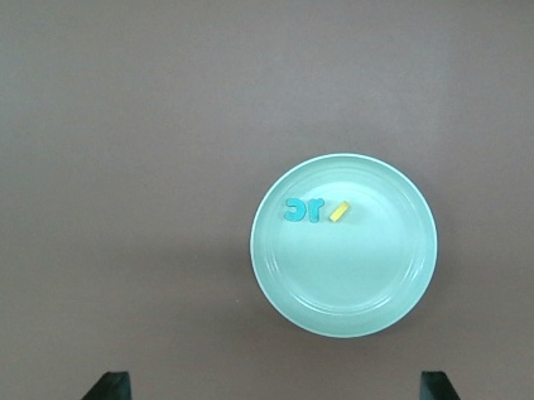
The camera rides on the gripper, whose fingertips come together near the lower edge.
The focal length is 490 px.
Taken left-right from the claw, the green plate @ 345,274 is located 5.1 centimetres to the right.
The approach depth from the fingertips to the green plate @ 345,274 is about 37.2 centimetres.
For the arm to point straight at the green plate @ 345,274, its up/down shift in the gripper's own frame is 5.6 centimetres down.
